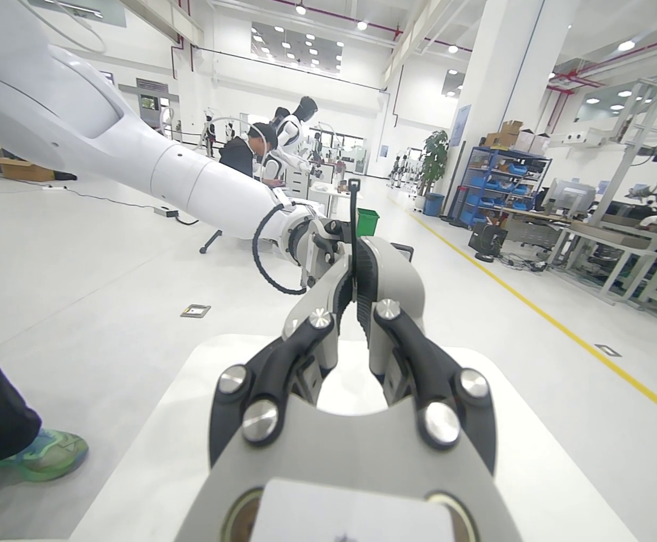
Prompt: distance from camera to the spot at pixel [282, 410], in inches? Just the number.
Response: 2.5

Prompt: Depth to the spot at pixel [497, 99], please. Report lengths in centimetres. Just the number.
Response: 363.8

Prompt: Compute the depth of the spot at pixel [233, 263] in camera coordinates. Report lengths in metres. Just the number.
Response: 2.165

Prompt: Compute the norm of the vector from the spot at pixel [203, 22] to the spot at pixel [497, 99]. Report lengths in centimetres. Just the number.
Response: 669.5

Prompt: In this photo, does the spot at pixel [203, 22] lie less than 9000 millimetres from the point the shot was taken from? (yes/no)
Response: Yes

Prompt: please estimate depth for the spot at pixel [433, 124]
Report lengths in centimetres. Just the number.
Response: 580.3

